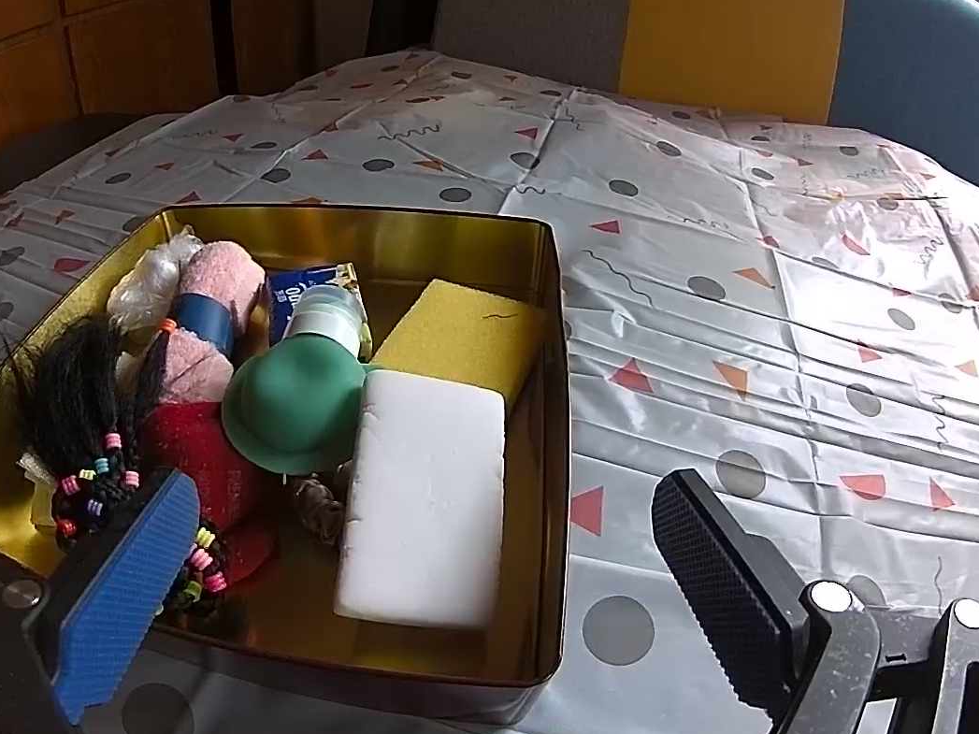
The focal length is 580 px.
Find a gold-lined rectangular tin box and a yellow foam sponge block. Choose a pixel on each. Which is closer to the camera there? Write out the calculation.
Gold-lined rectangular tin box: pixel (290, 643), depth ≈ 19.0 cm
Yellow foam sponge block: pixel (467, 335), depth ≈ 28.8 cm
Depths: 19.0 < 28.8
Closer: gold-lined rectangular tin box
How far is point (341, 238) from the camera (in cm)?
37.9
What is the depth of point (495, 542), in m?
0.190
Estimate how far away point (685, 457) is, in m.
0.266
